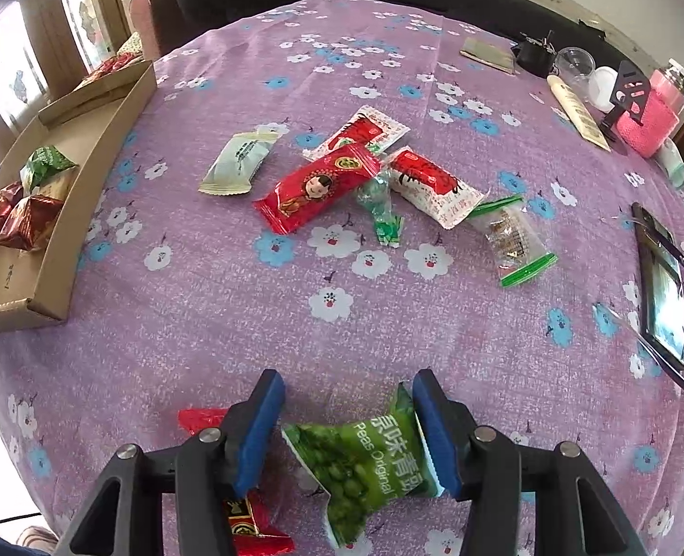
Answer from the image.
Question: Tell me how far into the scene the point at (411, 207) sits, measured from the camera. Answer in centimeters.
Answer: 16.7 centimeters

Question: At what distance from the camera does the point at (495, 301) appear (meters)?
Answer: 0.141 meters

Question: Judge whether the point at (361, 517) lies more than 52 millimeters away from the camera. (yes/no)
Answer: Yes

